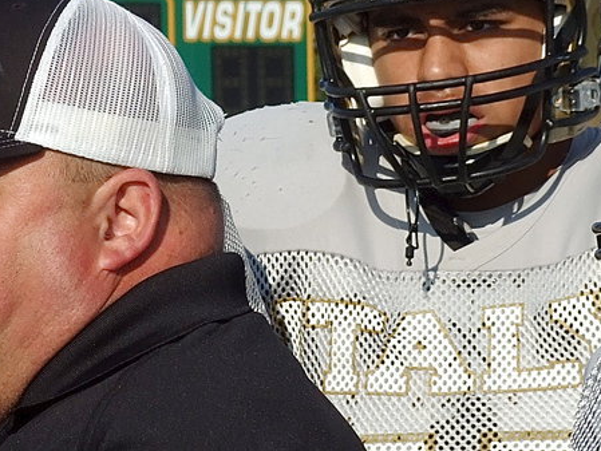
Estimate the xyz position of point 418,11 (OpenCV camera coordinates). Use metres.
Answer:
(0.24, -0.44, 7.31)

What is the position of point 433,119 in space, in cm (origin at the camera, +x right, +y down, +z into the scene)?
(26, -21, 709)

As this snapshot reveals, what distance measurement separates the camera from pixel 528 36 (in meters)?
7.32

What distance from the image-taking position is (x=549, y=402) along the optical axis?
6462mm

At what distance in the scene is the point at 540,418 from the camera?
21.1 ft

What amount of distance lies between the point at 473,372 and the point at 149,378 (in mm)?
2739

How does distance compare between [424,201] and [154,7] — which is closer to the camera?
[424,201]

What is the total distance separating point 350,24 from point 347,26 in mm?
11

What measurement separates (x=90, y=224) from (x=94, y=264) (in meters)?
0.06

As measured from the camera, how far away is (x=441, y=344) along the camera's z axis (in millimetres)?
6646

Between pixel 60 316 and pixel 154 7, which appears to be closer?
pixel 60 316

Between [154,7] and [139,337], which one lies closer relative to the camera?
[139,337]

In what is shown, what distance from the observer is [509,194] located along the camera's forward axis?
725 centimetres

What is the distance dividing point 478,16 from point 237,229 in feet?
2.66

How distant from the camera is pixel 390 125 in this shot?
719cm

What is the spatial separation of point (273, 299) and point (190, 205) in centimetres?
229

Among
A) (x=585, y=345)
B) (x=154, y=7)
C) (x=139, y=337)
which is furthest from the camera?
(x=154, y=7)

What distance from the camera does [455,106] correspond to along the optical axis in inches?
273

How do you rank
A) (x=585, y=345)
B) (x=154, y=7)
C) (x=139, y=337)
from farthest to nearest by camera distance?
(x=154, y=7) > (x=585, y=345) > (x=139, y=337)

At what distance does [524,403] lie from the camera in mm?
6487

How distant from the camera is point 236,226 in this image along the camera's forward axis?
22.2 ft

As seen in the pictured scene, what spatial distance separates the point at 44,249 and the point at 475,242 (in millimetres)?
2848

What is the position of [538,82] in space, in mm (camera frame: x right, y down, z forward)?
(465, -280, 7039)
